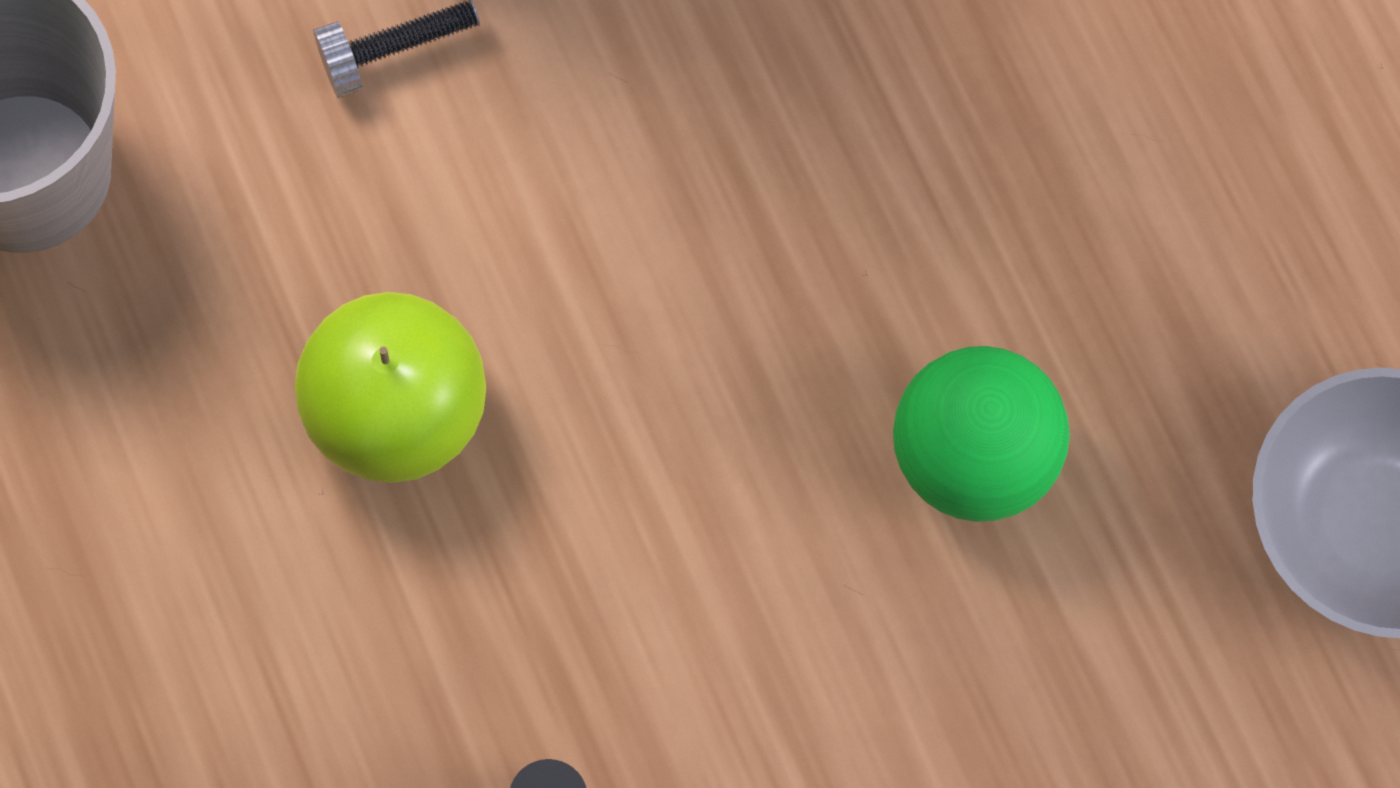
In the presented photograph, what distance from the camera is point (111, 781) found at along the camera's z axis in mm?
1003

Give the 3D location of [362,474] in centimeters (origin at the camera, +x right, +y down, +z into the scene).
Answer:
(-10.5, 2.5, 100.7)

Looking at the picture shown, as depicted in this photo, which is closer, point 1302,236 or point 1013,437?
point 1013,437

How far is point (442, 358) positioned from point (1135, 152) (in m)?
0.250

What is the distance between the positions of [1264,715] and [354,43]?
0.367 metres

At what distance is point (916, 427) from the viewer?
100.0cm

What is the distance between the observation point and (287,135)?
1070 mm

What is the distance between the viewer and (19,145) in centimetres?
106.1

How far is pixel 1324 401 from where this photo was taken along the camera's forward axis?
3.386 feet

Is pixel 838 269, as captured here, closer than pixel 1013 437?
No

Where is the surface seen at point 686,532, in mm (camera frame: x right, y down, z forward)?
(-4, 44, 1033)

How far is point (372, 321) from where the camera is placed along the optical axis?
3.267 ft

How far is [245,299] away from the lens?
105.2cm

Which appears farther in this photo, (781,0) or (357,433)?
(781,0)

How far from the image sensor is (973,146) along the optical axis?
3.532ft

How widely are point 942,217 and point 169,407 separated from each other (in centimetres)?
26.1
